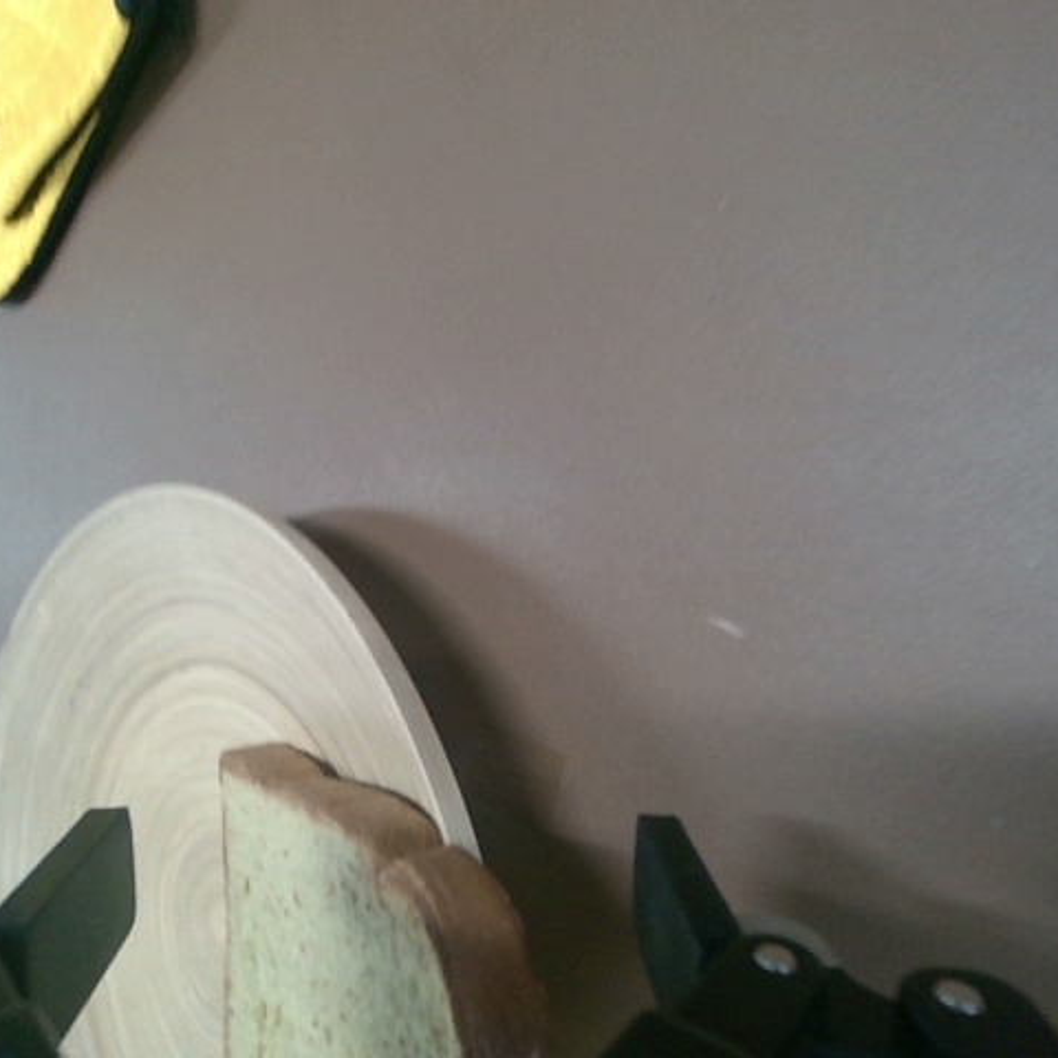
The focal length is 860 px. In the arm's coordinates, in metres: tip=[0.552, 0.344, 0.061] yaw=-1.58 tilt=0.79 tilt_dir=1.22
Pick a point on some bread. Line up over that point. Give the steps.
Bread: at (378, 942)
Where the gripper would land: (443, 830)
Offset right in the image ≈ -0.006 m
Offset up in the image ≈ -0.021 m
Image right, in the arm's axes = (cos(yaw), sin(yaw)) = (cos(-1.58), sin(-1.58)) = (-0.009, -1.000)
Image up, in the arm's axes = (-sin(yaw), cos(yaw)) = (1.000, -0.009)
Move = offset right × image right + offset up × image up = -0.006 × (-0.009, -1.000) + (-0.021) × (1.000, -0.009) = (-0.021, 0.006) m
New position = tip + move = (0.552, 0.344) + (-0.021, 0.006) = (0.531, 0.350) m
Distance to move = √((-0.021)² + 0.006²) = 0.022 m
Already lined up (within 0.02 m)? 0.022 ≥ 0.02, so no
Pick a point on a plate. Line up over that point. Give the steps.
Plate: at (186, 629)
Where the gripper would land: (443, 830)
Offset right in the image ≈ -0.142 m
Offset up in the image ≈ 0.043 m
Image right, in the arm's axes = (cos(yaw), sin(yaw)) = (cos(-1.58), sin(-1.58)) = (-0.009, -1.000)
Image up, in the arm's axes = (-sin(yaw), cos(yaw)) = (1.000, -0.009)
Move = offset right × image right + offset up × image up = -0.142 × (-0.009, -1.000) + 0.043 × (1.000, -0.009) = (0.044, 0.142) m
New position = tip + move = (0.552, 0.344) + (0.044, 0.142) = (0.596, 0.486) m
Distance to move = √(0.044² + 0.142²) = 0.149 m
Already lined up (within 0.02 m)? 0.149 ≥ 0.02, so no
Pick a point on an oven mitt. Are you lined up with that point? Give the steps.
Oven mitt: at (38, 76)
Where the gripper would land: (443, 830)
Offset right in the image ≈ -0.287 m
Offset up in the image ≈ 0.318 m
Image right, in the arm's axes = (cos(yaw), sin(yaw)) = (cos(-1.58), sin(-1.58)) = (-0.009, -1.000)
Image up, in the arm's axes = (-sin(yaw), cos(yaw)) = (1.000, -0.009)
Move = offset right × image right + offset up × image up = -0.287 × (-0.009, -1.000) + 0.318 × (1.000, -0.009) = (0.321, 0.284) m
New position = tip + move = (0.552, 0.344) + (0.321, 0.284) = (0.873, 0.628) m
Distance to move = √(0.321² + 0.284²) = 0.429 m
Lined up (within 0.02 m)? 0.429 ≥ 0.02, so no
